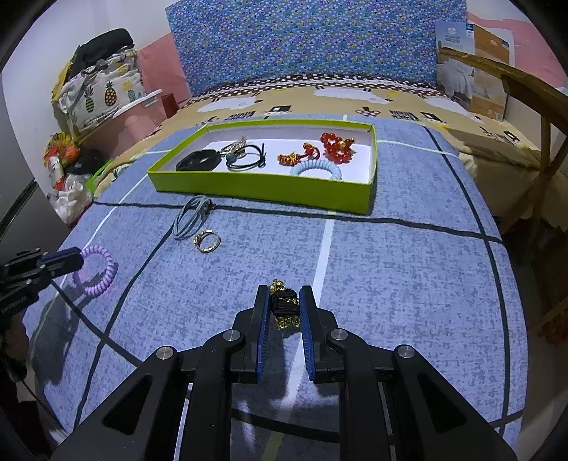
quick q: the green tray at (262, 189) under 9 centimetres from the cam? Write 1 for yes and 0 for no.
0

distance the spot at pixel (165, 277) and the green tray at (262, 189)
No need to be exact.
roughly 12 centimetres

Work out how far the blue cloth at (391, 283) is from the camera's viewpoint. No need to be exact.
roughly 14 centimetres

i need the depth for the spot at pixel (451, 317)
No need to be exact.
roughly 11 centimetres

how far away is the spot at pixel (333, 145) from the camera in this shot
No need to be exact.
roughly 25 centimetres

